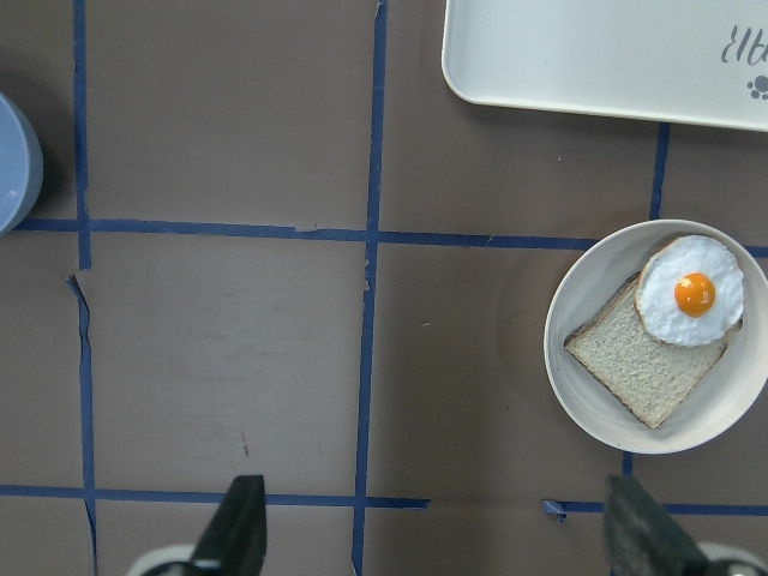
jaw tips to the plate at (729, 389) forward along the gripper's axis: 13 in
the plate at (729, 389) offset left or right of the jaws: 11 in right
